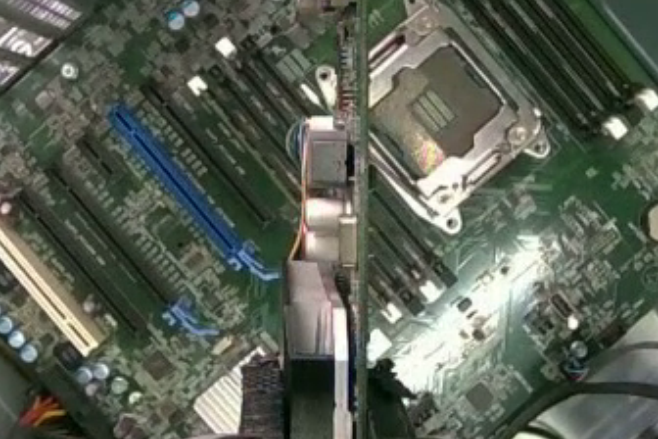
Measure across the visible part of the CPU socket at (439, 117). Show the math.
Real size ≈ 8.1 cm
Edges: (378, 47), (490, 176)
Size in the image = √((490 - 378)² + (176 - 47)²) = 171 px
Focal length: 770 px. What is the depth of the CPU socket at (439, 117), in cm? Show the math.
Depth = focal length · real size / size in the image = 770 · 8.1 / 171 = 36.5 cm
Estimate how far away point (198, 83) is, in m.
0.352
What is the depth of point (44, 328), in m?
0.378
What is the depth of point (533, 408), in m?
0.371
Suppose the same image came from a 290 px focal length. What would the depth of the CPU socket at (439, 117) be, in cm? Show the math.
Depth = focal length · real size / size in the image = 290 · 8.1 / 171 = 13.7 cm
